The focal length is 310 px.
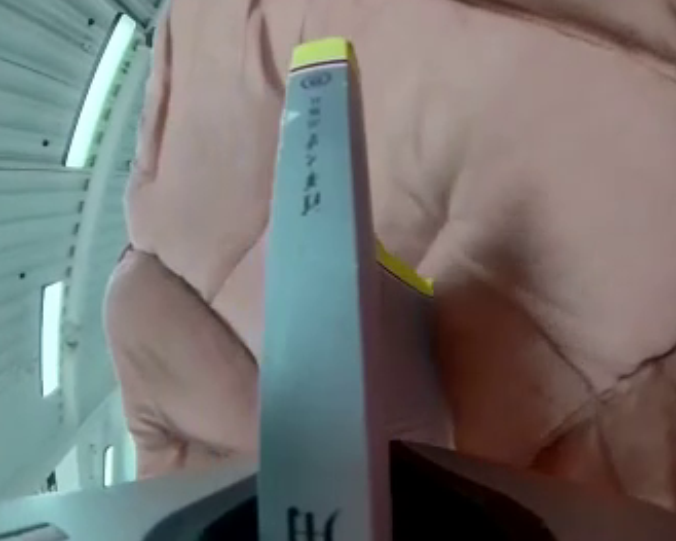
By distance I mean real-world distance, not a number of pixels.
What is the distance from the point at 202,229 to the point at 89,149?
270.8 cm

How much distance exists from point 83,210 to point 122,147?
0.775m

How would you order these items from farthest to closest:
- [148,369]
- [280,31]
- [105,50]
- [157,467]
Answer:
[105,50] → [148,369] → [157,467] → [280,31]

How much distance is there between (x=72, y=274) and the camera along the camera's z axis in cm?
280.8

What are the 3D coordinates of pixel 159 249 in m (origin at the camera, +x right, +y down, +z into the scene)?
(-0.211, -0.026, 0.340)

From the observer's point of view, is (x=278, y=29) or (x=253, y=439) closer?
(x=278, y=29)

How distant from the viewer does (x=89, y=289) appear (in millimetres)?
3023

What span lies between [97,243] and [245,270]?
3.673m

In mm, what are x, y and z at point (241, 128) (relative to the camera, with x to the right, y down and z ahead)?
(-81, -118, 243)

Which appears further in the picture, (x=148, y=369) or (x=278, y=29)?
(x=148, y=369)

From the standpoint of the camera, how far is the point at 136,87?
258.8cm

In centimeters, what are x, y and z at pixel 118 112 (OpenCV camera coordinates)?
(-212.3, -155.1, 251.0)

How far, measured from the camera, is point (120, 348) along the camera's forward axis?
1.053ft

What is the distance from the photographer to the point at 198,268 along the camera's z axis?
0.316 meters

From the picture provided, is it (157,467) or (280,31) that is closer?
(280,31)

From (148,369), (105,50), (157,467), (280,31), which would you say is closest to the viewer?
(280,31)

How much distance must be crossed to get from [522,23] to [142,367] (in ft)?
1.391

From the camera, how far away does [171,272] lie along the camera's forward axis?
13.67 inches

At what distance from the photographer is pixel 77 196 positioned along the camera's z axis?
8.349ft

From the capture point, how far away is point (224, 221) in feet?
0.921

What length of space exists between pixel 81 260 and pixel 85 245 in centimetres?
16.6

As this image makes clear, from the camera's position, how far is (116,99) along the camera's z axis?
2.373 m

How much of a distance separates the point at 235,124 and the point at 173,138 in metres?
0.077
